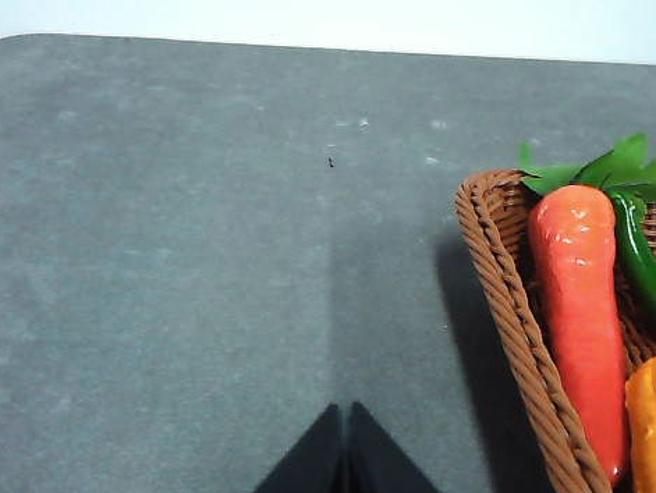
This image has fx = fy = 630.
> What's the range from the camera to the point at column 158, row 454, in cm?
25.4 cm
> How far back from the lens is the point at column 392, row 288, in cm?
35.4 cm
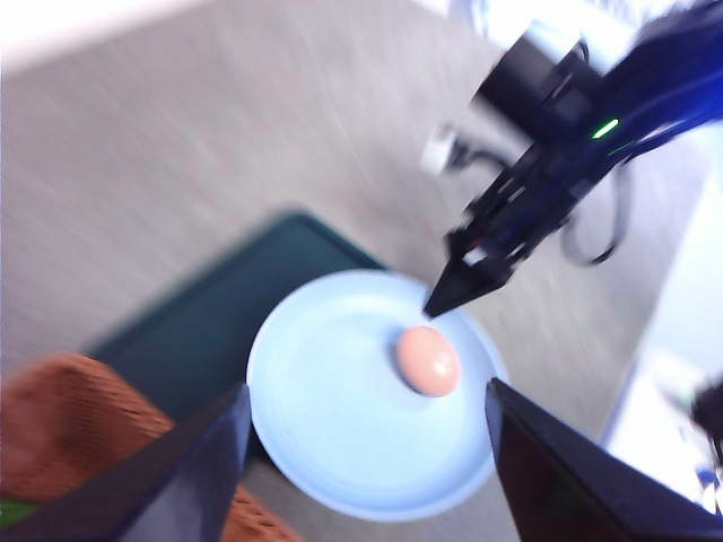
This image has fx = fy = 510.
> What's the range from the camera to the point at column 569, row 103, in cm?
35.6 cm
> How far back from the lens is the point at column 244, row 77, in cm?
72.8 cm
